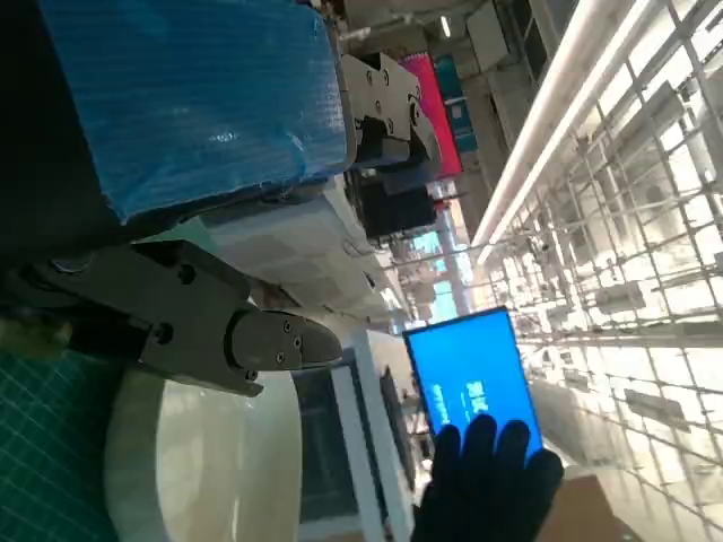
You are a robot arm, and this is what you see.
> Next, the distance between the spot near x=205, y=463 and the spot at pixel x=273, y=235. Answer in meters. No need to be exact. Tell me briefly.
About 1.7 m.
> I need the actual distance from the spot at pixel x=416, y=358 to the spot at pixel x=676, y=305, not the on-screen one. Answer in meters. No need to be exact. Tell me briefly.
I'd say 3.1 m.
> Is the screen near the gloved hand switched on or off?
The screen is switched on.
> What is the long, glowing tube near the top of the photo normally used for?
It is normally used to light up a room or work area.
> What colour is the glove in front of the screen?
The glove is black.
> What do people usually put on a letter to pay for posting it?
A postage stamp
